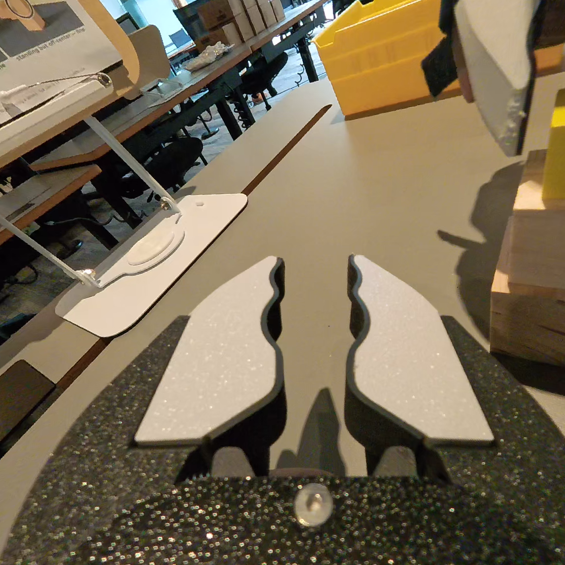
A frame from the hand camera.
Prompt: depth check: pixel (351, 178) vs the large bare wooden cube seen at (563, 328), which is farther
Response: pixel (351, 178)

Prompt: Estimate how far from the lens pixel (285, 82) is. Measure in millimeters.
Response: 4178 millimeters

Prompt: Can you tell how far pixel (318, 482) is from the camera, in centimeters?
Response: 5.2 centimeters

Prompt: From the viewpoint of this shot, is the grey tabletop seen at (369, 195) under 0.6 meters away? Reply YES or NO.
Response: YES

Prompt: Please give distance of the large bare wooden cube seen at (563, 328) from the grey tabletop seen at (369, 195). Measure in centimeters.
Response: 21.4 centimeters

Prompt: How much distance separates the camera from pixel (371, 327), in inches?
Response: 3.5 inches

